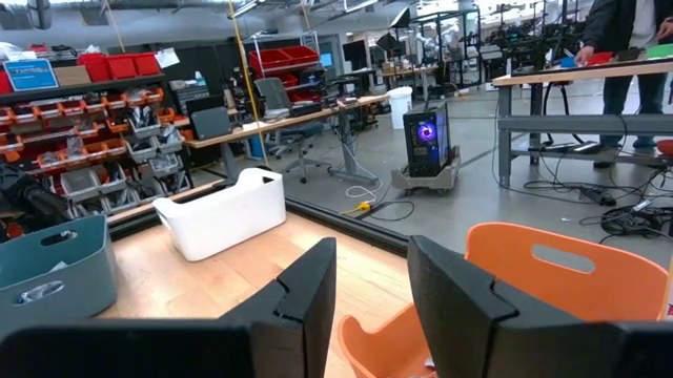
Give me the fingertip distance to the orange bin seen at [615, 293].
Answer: 10 in
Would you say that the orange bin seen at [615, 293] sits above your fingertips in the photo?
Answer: no
